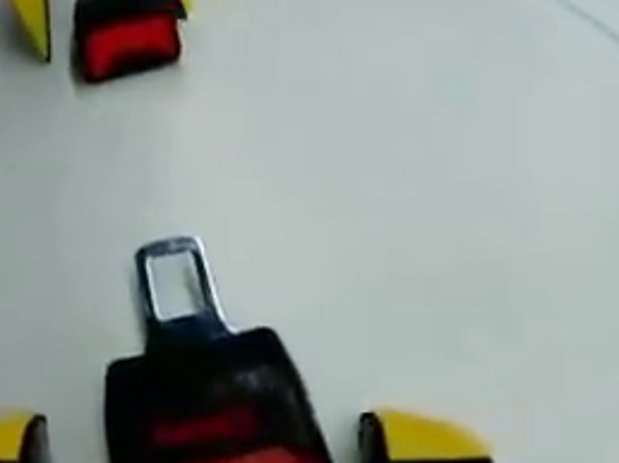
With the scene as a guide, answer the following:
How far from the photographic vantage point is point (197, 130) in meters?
0.206

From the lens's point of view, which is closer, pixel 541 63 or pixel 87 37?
pixel 87 37

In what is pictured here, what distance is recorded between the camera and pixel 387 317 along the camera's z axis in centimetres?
15.8

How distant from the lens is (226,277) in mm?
163

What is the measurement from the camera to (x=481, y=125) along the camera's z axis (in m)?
0.220

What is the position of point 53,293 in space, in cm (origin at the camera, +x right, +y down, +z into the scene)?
(-8.4, 2.2, 15.2)

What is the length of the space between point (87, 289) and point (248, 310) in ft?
0.177

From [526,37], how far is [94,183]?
261 mm

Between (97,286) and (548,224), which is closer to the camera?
(97,286)

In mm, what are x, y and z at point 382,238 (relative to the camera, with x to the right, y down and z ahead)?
(26, 3, 177)

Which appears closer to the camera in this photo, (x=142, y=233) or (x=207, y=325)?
(x=207, y=325)

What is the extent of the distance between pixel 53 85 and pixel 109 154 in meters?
0.069

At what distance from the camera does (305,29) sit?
0.869ft

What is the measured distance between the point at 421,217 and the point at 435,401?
0.069m

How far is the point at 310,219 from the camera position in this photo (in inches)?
7.10

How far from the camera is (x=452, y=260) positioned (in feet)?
0.568

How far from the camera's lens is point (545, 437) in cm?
13.4

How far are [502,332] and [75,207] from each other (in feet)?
0.521

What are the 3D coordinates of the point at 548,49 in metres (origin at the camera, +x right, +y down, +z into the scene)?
(0.152, -0.104, 0.273)

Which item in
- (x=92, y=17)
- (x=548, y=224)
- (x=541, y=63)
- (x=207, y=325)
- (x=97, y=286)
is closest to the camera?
(x=207, y=325)

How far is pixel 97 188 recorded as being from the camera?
18.3 cm

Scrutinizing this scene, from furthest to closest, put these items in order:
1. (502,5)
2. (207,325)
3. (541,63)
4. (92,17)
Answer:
(502,5), (541,63), (92,17), (207,325)

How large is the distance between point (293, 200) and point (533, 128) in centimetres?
12.5
